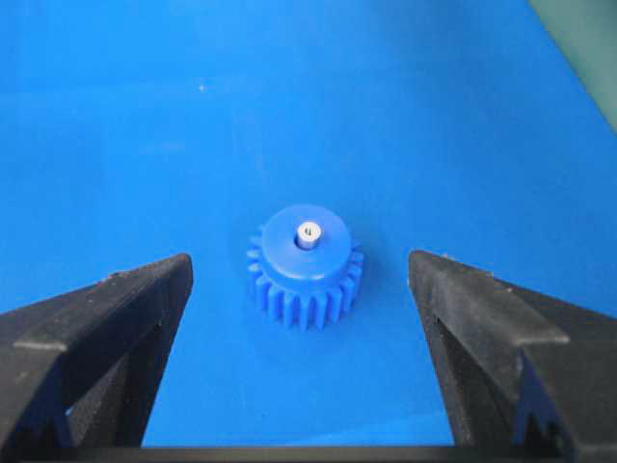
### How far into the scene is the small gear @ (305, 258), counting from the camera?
32.6 centimeters.

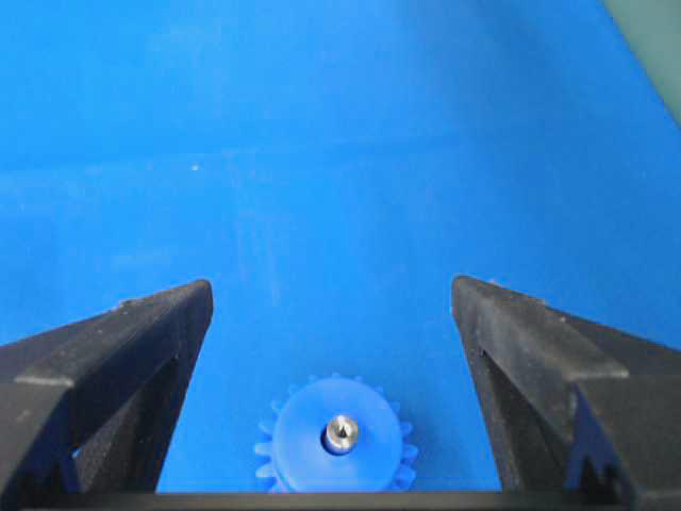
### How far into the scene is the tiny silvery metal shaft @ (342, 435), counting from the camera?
25.3 centimeters.

